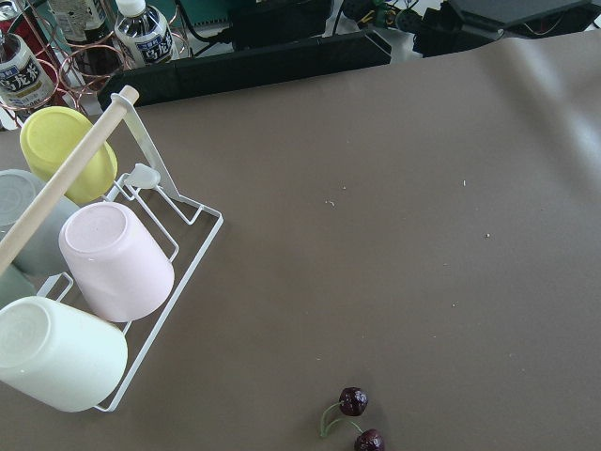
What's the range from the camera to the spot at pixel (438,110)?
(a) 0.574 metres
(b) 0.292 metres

a

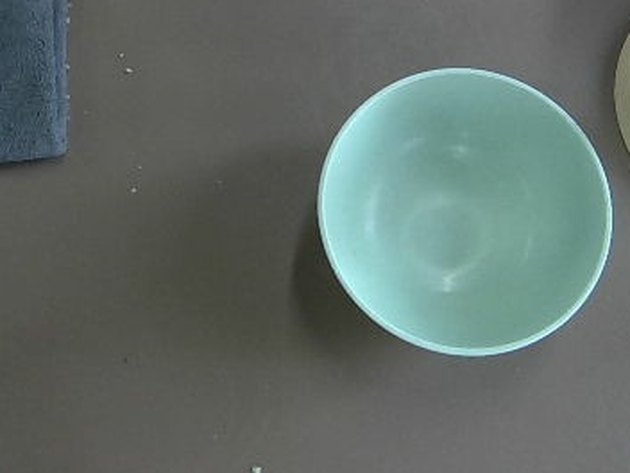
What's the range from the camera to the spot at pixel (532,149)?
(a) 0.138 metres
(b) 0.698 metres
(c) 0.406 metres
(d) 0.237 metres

c

